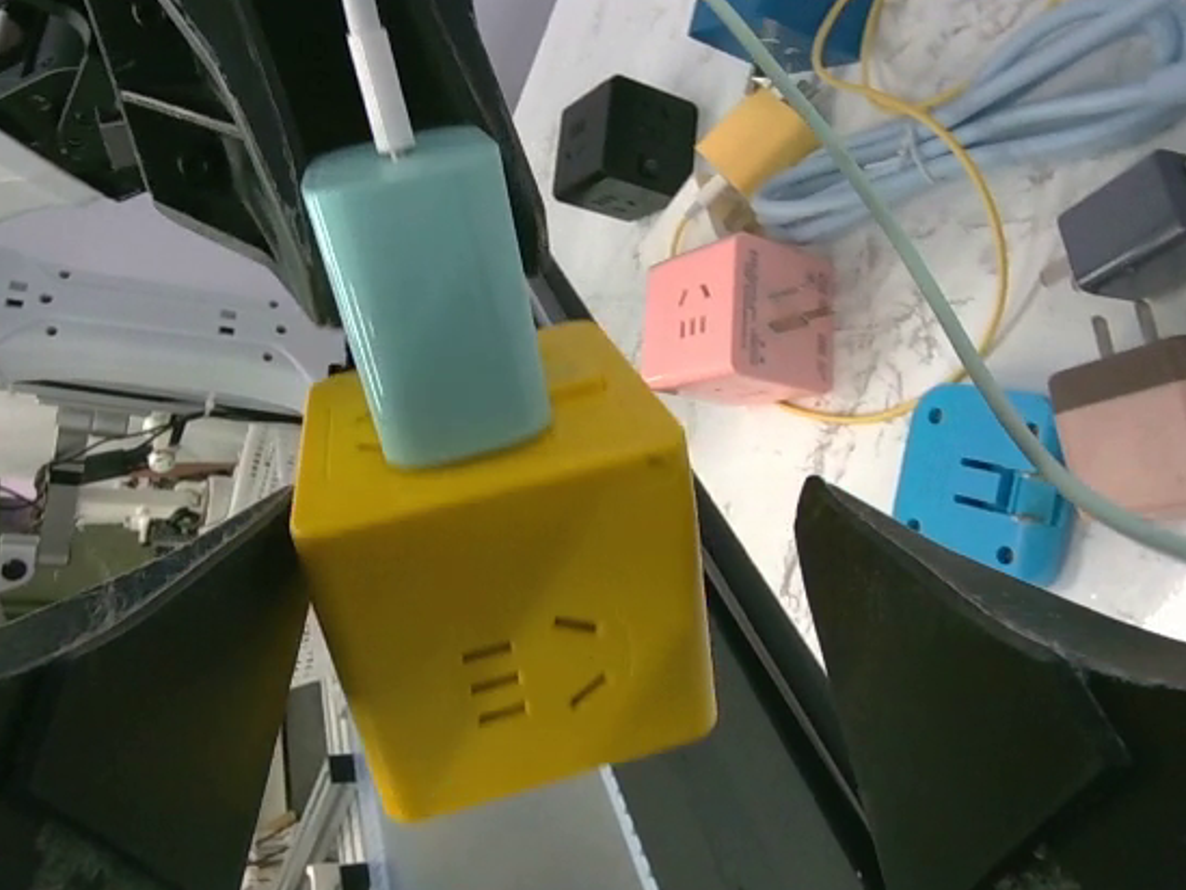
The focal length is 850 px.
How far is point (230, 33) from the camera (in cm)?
13.1
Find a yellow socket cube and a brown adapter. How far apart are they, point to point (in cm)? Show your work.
Yellow socket cube: at (513, 610), depth: about 12.3 cm
Brown adapter: at (1156, 430), depth: about 22.1 cm
Difference across the image: about 16.5 cm
Depth difference = 22.1 - 12.3 = 9.8 cm
Straight-line distance = sqrt(difference across the image^2 + depth difference^2) = sqrt(16.5^2 + 9.8^2) = 19.2 cm
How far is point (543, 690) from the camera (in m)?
0.129
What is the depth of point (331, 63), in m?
0.144
